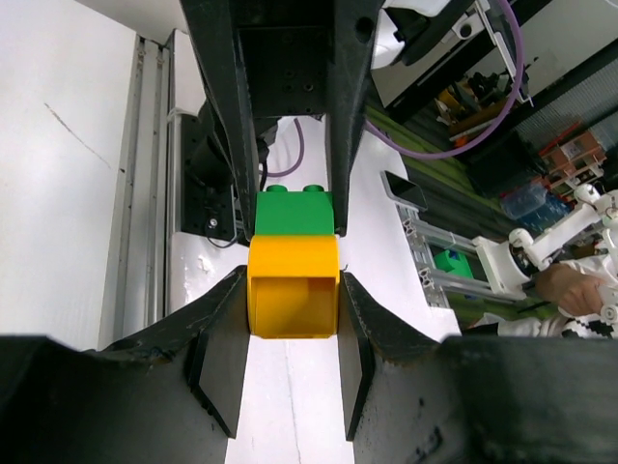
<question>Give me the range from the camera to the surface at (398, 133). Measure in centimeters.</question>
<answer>Roughly 347.7 centimeters.</answer>
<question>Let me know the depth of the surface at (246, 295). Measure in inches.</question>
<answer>Roughly 5.3 inches.</answer>
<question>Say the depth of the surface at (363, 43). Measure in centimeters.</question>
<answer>Roughly 14.3 centimeters.</answer>
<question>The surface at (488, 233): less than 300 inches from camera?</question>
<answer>Yes.</answer>
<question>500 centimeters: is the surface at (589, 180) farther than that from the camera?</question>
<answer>No.</answer>
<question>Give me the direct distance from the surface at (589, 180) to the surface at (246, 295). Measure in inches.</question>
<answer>Roughly 189.7 inches.</answer>
